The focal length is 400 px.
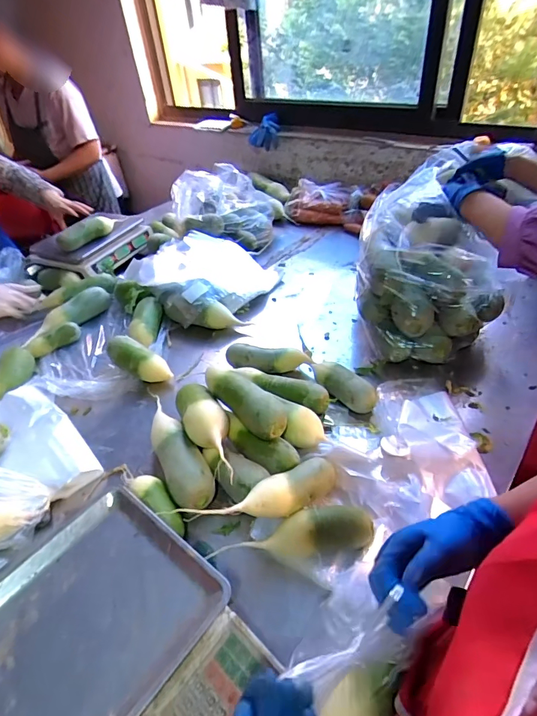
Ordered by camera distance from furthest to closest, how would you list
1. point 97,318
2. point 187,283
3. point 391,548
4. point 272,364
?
point 97,318 → point 187,283 → point 272,364 → point 391,548

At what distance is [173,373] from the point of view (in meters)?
0.916

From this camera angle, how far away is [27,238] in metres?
2.347

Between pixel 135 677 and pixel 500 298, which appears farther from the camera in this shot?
pixel 500 298

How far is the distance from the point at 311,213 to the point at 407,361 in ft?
2.920

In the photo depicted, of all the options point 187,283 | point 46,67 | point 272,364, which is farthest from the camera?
point 46,67

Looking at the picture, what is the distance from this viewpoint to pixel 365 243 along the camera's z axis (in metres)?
0.866

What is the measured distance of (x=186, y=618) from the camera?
45.0cm

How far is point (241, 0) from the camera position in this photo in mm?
1552

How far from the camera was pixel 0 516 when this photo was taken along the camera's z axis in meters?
0.615

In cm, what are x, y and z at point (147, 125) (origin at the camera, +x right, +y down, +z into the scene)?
(-69.6, -133.3, 231.1)

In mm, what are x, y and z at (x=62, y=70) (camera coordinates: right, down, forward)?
(-763, -1061, 1488)

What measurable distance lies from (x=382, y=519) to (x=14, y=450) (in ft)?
2.229

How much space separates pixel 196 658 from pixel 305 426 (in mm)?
358

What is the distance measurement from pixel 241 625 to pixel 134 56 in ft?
8.329

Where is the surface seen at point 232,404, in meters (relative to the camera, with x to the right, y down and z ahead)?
(-0.061, 0.080, 0.691)

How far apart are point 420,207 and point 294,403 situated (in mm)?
473

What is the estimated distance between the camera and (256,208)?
1430 mm

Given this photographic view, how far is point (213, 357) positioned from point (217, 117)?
1.522m

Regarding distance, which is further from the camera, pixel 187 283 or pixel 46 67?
pixel 46 67

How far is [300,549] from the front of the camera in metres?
0.558

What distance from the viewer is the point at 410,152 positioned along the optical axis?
1.373 metres

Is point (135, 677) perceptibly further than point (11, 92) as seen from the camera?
No
